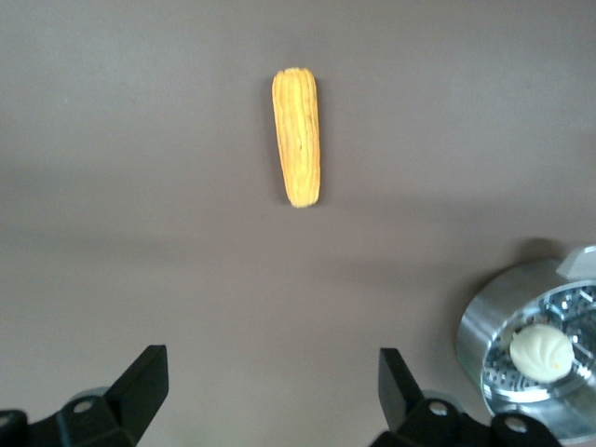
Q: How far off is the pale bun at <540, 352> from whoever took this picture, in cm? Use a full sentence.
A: Relative to the camera, the pale bun at <540, 352> sits at a depth of 48.8 cm.
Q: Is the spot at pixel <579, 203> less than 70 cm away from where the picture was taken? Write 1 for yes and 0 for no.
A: 1
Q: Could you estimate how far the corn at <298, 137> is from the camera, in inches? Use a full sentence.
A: Relative to the camera, the corn at <298, 137> sits at a depth of 15.9 in.
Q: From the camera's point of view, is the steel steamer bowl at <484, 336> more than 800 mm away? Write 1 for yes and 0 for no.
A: 0
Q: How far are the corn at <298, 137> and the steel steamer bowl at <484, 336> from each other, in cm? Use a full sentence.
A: The straight-line distance between the corn at <298, 137> and the steel steamer bowl at <484, 336> is 34.2 cm.
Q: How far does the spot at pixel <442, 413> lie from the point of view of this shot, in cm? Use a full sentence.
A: In camera coordinates, the spot at pixel <442, 413> has a depth of 10.2 cm.
